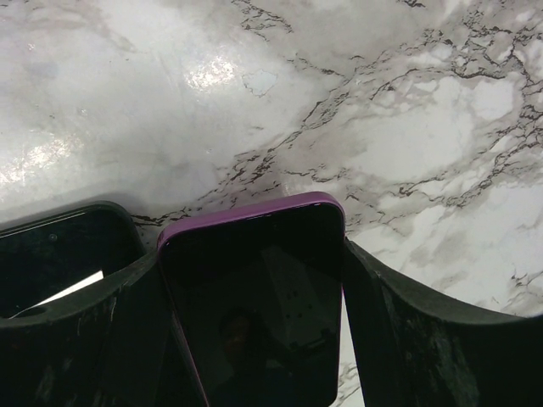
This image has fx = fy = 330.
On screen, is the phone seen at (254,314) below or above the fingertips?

Below

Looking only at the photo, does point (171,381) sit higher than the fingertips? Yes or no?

No

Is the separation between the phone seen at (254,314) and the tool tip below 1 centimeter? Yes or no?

No

